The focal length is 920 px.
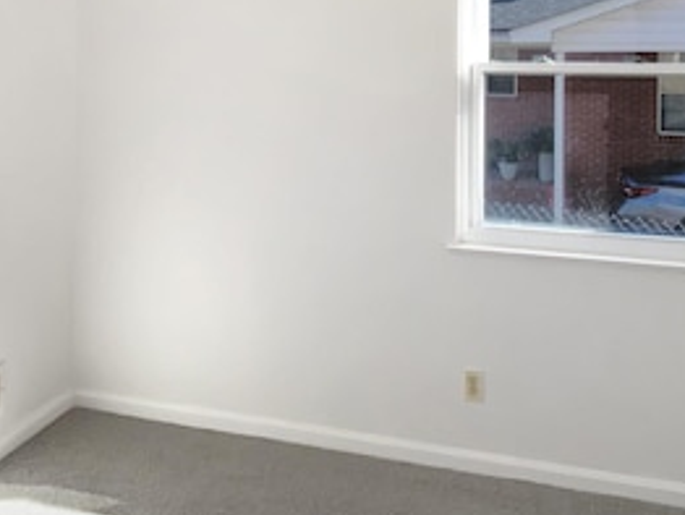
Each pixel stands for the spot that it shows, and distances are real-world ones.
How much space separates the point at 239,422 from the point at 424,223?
1138 mm

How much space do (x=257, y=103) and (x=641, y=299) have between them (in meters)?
1.61

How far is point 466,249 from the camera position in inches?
134

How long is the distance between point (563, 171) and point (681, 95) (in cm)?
48

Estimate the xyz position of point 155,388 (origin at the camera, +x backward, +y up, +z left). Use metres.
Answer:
(-3.94, -0.54, 0.79)

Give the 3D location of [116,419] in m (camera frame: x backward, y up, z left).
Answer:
(-3.95, -0.68, 0.96)

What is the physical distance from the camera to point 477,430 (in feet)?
11.5

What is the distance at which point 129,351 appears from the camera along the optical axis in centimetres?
395

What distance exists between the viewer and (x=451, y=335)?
348cm

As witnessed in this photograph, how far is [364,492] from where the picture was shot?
335 centimetres

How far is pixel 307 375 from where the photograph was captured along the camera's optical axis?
3690 mm

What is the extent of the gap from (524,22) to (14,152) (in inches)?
78.3

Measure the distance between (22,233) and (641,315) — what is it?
2347mm

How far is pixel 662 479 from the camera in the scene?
3296 millimetres

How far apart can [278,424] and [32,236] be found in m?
1.24

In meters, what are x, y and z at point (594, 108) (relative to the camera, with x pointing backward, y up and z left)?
(-3.27, 0.54, -0.90)

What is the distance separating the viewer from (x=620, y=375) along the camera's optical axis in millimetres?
3291

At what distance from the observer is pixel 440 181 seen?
11.2ft
